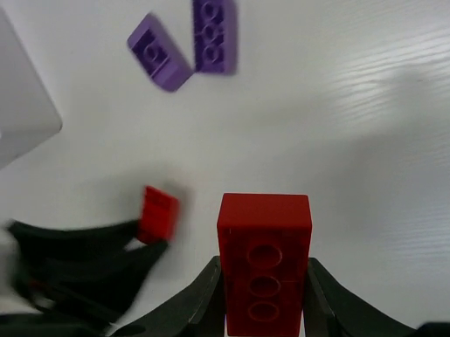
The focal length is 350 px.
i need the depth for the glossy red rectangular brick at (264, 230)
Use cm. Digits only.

12

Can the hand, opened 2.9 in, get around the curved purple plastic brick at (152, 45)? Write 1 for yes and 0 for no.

1

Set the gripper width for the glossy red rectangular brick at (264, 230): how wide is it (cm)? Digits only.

3

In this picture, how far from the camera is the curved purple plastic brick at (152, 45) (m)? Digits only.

0.30

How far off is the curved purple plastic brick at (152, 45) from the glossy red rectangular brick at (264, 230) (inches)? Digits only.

10

